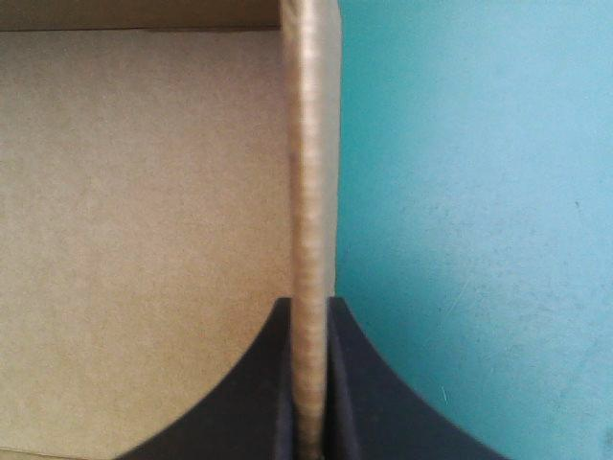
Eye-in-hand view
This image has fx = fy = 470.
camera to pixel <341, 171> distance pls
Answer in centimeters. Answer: Roughly 38.8 centimeters.
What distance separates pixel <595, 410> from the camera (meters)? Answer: Roughly 0.289 meters.
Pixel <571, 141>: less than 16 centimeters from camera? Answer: No.
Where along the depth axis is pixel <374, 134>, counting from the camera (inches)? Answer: Roughly 15.2 inches.
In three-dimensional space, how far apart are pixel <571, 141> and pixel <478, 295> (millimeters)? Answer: Roughly 127 millimeters.
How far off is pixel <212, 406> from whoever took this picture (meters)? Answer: Roughly 0.072 meters.
